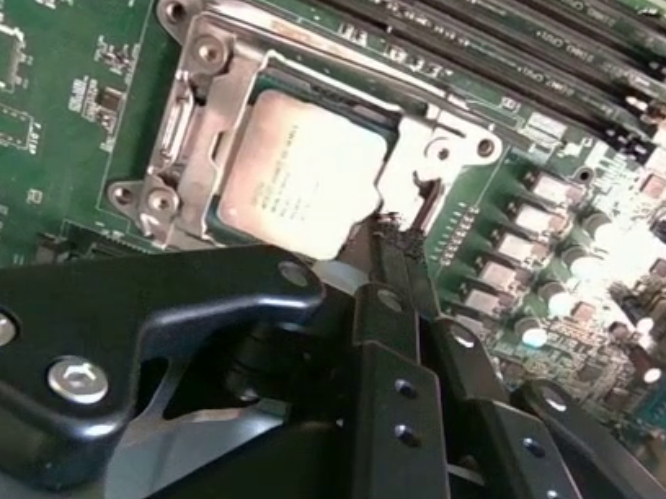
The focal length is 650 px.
The distance from the camera to the spot at (356, 167) is 19 cm.
Along the camera's viewing axis, the spot at (519, 144) is 19 cm out.
Between the spot at (519, 144) and the spot at (407, 191), the distance is 4 cm.
Of the pair the spot at (407, 191) and the spot at (397, 230), the one farther out is the spot at (407, 191).
A string stretched from the spot at (397, 230) to the spot at (201, 98) would measure 7 cm.
